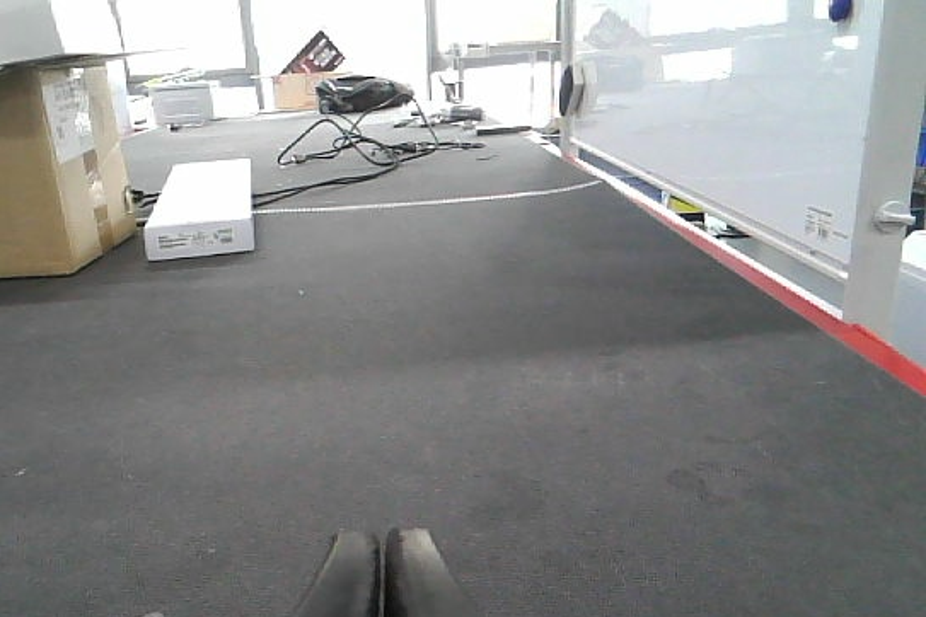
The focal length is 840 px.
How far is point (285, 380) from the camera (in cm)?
69.4
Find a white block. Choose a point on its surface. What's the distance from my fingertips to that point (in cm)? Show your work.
Where the fingertips would meet: pixel (383, 591), depth ≈ 12.0 cm
White block: pixel (200, 217), depth ≈ 113.4 cm
Forward = object depth - fingertip depth = 113.4 - 12.0 = 101.4 cm
Right of the fingertips ≈ -24.5 cm
Down from the fingertips ≈ -25.0 cm
Straight-line distance = √(forward² + right² + down²) = √(101.4² + (-24.5)² + (-25.0)²) = 107.3 cm
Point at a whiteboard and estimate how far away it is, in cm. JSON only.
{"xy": [734, 103], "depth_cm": 98.2}
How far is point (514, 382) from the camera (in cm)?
66.0
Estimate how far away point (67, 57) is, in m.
0.939
